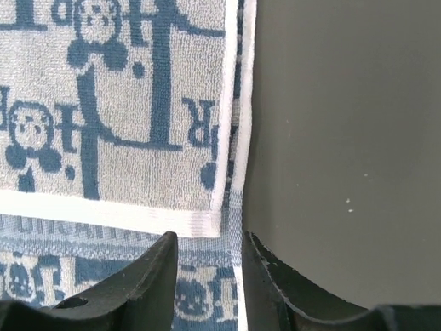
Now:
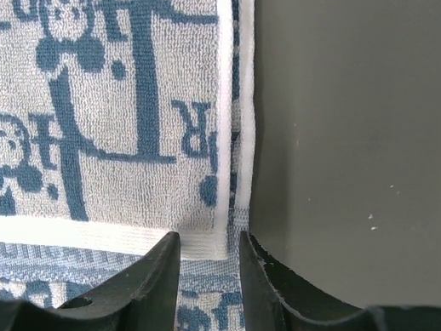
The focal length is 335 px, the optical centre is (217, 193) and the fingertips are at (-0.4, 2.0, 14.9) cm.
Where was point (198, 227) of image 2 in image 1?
[196, 208]
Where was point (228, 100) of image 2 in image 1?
[230, 100]
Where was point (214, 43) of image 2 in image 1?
[220, 53]
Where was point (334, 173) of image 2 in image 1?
[316, 163]
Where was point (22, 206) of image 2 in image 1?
[41, 184]
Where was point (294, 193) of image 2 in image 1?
[281, 180]
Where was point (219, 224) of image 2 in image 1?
[215, 205]
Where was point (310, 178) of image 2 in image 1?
[296, 167]
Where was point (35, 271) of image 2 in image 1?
[47, 246]
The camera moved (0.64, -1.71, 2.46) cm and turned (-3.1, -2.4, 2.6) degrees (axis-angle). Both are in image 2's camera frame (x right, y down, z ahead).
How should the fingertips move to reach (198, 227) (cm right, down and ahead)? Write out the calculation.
In image 1: (196, 208)
Lens distortion: small
Corrected for the turn = (196, 208) rotated by (3.1, 2.4, -2.6) degrees = (210, 190)
Disparity in y = 190 - 227 = -37 px
Pixels from centre = 190 - 193 = -3 px
Depth = (focal length · move down - pixels from centre · move ahead) / disparity = (335 · (-1.71) - (-3) · 2.46) / (-37) = (-572.85 - (-7.38)) / (-37) = -565.47 / (-37) = 15.3 cm
Right of the camera = (x - centre x) · depth / focal length = (198 - 217) · 15.3 / 335 = -0.9 cm
Down from the camera = (y - centre y) · depth / focal length = (227 - 193) · 15.3 / 335 = 1.6 cm
Offset = (right, down, depth) - fingertips = (-0.9, 1.6, 15.3) - (-0.4, 2.0, 14.9) = (-0.5, -0.4, 0.4) cm
Between the fingers? maybe
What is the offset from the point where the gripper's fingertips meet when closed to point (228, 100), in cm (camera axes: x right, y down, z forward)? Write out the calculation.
In image 1: (230, 100)
Lens distortion: small
Corrected for the turn = (230, 100) rotated by (3.1, 2.4, -2.6) degrees = (240, 79)
Disparity in y = 79 - 100 = -21 px
Pixels from centre = 79 - 193 = -114 px
Depth = (focal length · move down - pixels from centre · move ahead) / disparity = (335 · (-1.71) - (-114) · 2.46) / (-21) = (-572.85 - (-280.44)) / (-21) = -292.41 / (-21) = 13.9 cm
Right of the camera = (x - centre x) · depth / focal length = (228 - 217) · 13.9 / 335 = 0.5 cm
Down from the camera = (y - centre y) · depth / focal length = (100 - 193) · 13.9 / 335 = -3.9 cm
Offset = (right, down, depth) - fingertips = (0.5, -3.9, 13.9) - (-0.4, 2.0, 14.9) = (0.9, -5.9, -1.0) cm
Between the fingers? no
